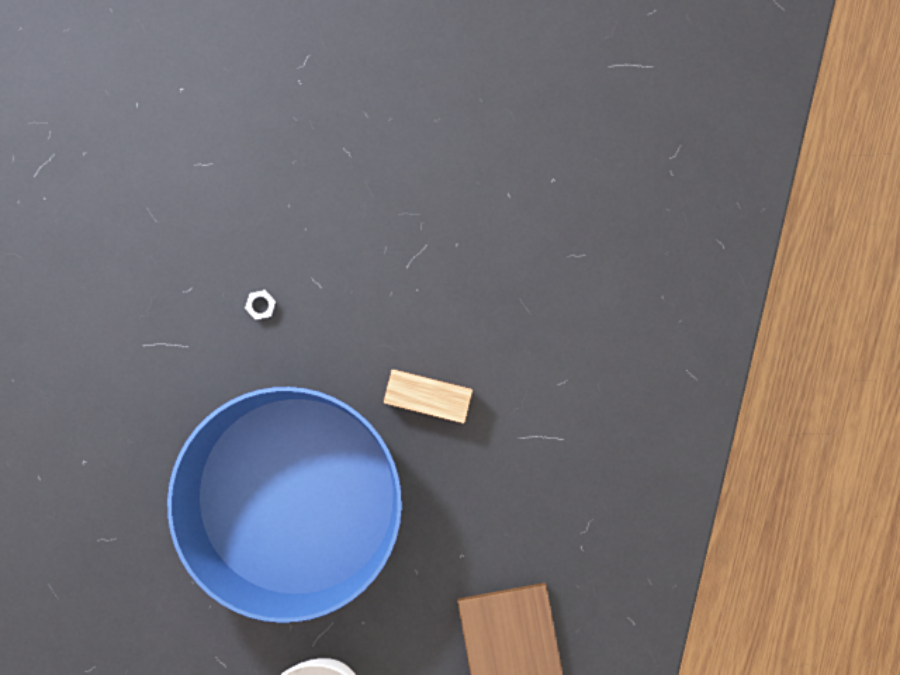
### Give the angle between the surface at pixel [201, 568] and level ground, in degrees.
85

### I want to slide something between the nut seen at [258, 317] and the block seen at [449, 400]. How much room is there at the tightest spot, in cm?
8.0

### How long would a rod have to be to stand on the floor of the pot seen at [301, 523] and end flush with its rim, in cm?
5.1

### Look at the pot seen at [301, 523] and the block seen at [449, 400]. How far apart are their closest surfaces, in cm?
1.5

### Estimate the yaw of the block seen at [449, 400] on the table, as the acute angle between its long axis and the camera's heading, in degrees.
76

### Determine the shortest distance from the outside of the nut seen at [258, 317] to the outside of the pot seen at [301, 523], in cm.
4.7

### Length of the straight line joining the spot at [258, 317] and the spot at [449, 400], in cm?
12.6

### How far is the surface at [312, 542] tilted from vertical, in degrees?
90

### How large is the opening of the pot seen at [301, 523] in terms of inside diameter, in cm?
12.6

